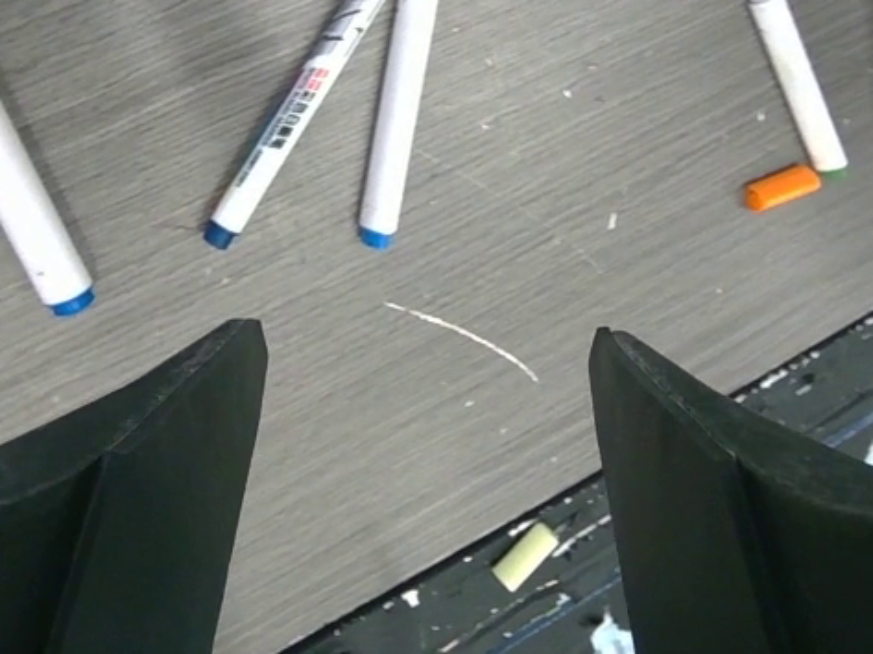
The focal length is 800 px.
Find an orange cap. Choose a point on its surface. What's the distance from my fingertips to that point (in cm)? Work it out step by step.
Where the fingertips would meet: at (421, 344), depth ≈ 14.9 cm
Orange cap: at (790, 183), depth ≈ 33.8 cm
Ahead = object depth - fingertip depth = 33.8 - 14.9 = 18.9 cm
Right of the fingertips ≈ 15.4 cm
Down from the fingertips ≈ -4.5 cm
Distance = √(ahead² + right² + down²) = √(18.9² + 15.4² + (-4.5)²) = 24.8 cm
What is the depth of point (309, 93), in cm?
24.8
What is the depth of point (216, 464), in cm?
11.7
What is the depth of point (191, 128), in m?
0.248
